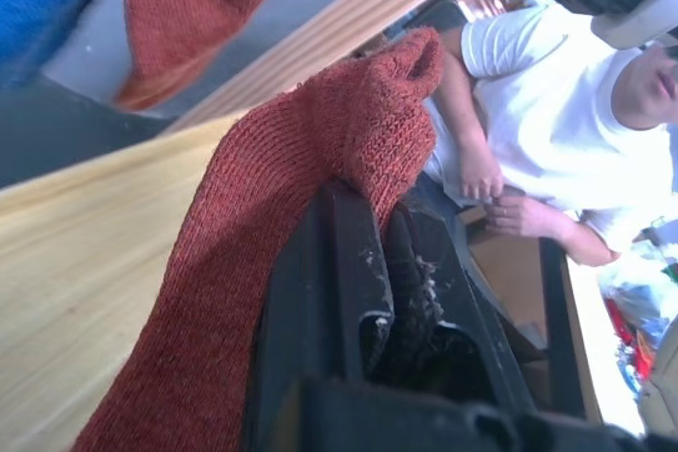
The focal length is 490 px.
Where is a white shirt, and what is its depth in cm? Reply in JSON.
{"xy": [545, 73], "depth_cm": 87.6}
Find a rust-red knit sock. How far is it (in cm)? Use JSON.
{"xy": [356, 124], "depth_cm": 9.4}
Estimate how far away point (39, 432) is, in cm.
23.5
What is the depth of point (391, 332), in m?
0.06
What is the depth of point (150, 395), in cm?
8.3
